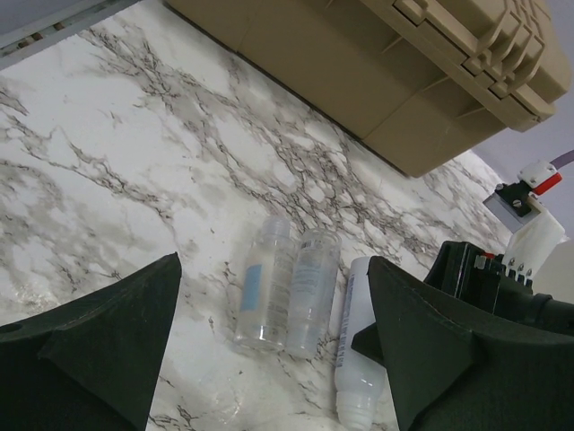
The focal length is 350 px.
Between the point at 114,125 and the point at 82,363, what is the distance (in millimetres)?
294

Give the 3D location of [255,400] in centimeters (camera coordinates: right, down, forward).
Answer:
(-2.8, 14.6, 28.3)

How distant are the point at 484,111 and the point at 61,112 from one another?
1.400 ft

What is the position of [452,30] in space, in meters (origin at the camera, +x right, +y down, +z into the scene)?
(0.152, -0.176, 0.325)

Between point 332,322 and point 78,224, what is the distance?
0.795ft

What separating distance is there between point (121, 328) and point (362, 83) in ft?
1.299

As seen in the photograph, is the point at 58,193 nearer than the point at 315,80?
Yes

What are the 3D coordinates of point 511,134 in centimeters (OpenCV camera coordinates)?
(40.5, -15.6, 63.6)

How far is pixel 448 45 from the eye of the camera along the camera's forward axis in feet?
1.094

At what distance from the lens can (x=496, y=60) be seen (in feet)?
1.091

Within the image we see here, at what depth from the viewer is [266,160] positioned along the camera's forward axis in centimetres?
39.6

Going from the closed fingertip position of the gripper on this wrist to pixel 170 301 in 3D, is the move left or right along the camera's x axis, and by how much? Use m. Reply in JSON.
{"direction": "left", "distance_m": 0.040}

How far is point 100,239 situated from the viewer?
0.905 feet

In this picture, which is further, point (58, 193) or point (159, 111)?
point (159, 111)

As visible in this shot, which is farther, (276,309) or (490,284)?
(276,309)

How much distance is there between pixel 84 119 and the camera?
1.018 ft

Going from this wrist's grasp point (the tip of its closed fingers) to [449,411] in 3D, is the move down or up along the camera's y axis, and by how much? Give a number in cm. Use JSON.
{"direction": "down", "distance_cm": 2.4}

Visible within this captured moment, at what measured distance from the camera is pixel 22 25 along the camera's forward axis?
336 millimetres

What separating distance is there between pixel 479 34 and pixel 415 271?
0.878 feet

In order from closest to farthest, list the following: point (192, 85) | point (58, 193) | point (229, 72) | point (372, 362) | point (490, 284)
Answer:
point (490, 284)
point (58, 193)
point (372, 362)
point (192, 85)
point (229, 72)

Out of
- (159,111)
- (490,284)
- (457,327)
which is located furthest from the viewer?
(159,111)

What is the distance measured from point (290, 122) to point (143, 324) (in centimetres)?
36.9

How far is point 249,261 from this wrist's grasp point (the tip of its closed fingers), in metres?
0.165

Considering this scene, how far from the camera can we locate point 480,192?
0.616 m

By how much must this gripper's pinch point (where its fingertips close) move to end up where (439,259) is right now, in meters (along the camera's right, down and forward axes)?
(0.112, 0.009, 0.096)

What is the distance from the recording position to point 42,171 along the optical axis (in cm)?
27.5

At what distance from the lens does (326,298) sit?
1.030 ft
